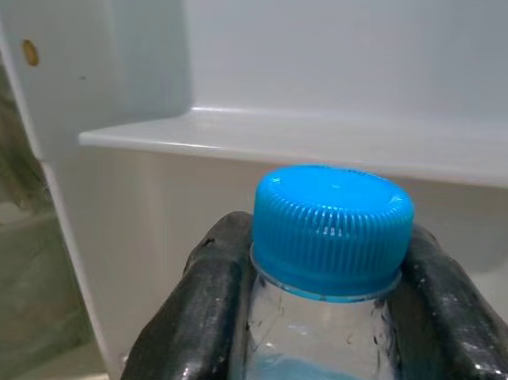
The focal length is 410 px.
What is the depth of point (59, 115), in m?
0.272
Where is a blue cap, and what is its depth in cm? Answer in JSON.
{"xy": [332, 228], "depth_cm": 6.4}
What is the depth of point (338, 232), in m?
0.064
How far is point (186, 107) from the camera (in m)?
0.319
